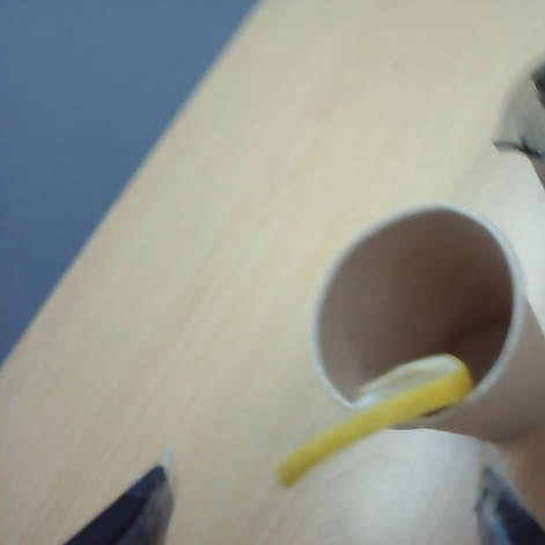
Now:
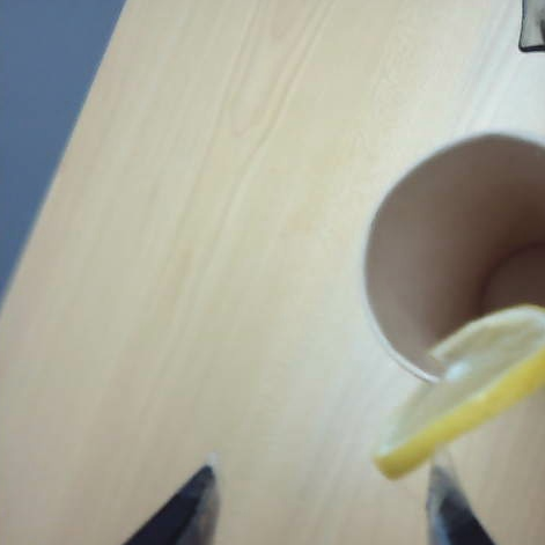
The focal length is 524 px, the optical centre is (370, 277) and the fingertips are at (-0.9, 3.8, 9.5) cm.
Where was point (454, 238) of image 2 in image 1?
[413, 300]
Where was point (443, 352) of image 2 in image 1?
[371, 388]
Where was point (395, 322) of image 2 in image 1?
[338, 358]
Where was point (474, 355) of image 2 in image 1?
[385, 390]
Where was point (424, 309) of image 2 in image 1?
[374, 356]
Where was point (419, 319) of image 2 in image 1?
[364, 363]
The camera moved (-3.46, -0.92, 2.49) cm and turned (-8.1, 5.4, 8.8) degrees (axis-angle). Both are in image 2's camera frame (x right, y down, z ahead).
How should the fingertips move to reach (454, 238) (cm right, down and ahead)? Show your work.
Same point in image 1: (413, 300)
Lens distortion: small
Without the rotation = (413, 300) rotated by (8.1, -5.4, -8.8) degrees = (361, 223)
Disparity in x = 361 − 454 = -93 px
Pixels from centre = 361 − 370 = -9 px
Depth = (focal length × move right − pixels from centre × move ahead) ÷ disparity = (524 × (-3.46) − (-9) × 2.49) ÷ (-93) = (-1813.04 − (-22.41)) ÷ (-93) = -1790.63 ÷ (-93) = 19.3 cm
Right of the camera = (x − centre x) × depth ÷ focal length = (454 − 370) × 19.3 ÷ 524 = 3.1 cm
Down from the camera = (y − centre y) × depth ÷ focal length = (238 − 277) × 19.3 ÷ 524 = -1.4 cm
From the fingertips = (right, down, depth) − fingertips = (3.1, -1.4, 19.3) − (-0.9, 3.8, 9.5) = (4.0, -5.2, 9.8) cm
Between the fingers? no
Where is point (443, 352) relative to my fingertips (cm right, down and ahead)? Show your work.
Same point in image 1: (371, 388)
Lens distortion: small
Without the rotation = (371, 388) rotated by (8.1, -5.4, -8.8) degrees = (333, 315)
Disparity in x = 333 − 443 = -110 px
Pixels from centre = 333 − 370 = -37 px
Depth = (focal length × move right − pixels from centre × move ahead) ÷ disparity = (524 × (-3.46) − (-37) × 2.49) ÷ (-110) = (-1813.04 − (-92.13)) ÷ (-110) = -1720.91 ÷ (-110) = 15.6 cm
Right of the camera = (x − centre x) × depth ÷ focal length = (443 − 370) × 15.6 ÷ 524 = 2.2 cm
Down from the camera = (y − centre y) × depth ÷ focal length = (352 − 277) × 15.6 ÷ 524 = 2.2 cm
From the fingertips = (right, down, depth) − fingertips = (2.2, 2.2, 15.6) − (-0.9, 3.8, 9.5) = (3.1, -1.6, 6.1) cm
Between the fingers? no
